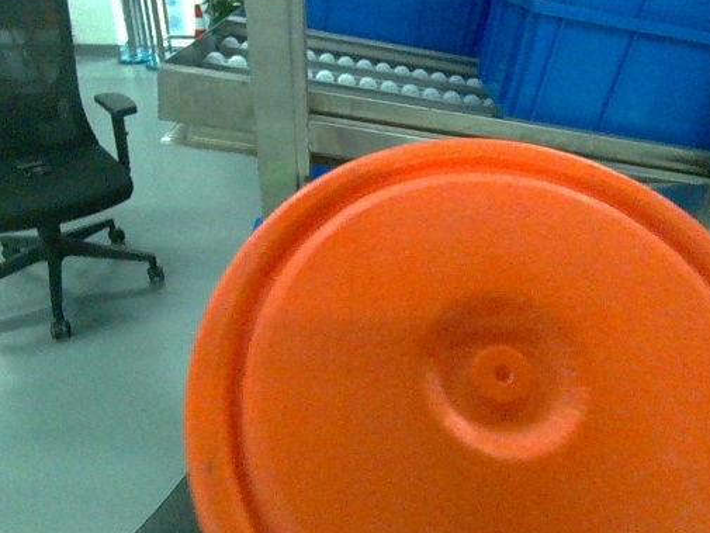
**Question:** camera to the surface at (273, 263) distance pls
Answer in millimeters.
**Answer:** Depth: 75 millimeters.

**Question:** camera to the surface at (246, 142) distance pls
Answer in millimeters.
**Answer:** Depth: 767 millimeters.

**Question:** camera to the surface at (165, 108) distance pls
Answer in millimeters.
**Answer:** Depth: 731 millimeters.

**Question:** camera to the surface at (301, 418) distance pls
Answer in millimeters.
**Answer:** Depth: 71 millimeters.

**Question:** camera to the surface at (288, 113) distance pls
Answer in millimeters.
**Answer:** Depth: 689 millimeters.

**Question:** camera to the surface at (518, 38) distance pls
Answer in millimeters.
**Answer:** Depth: 796 millimeters.

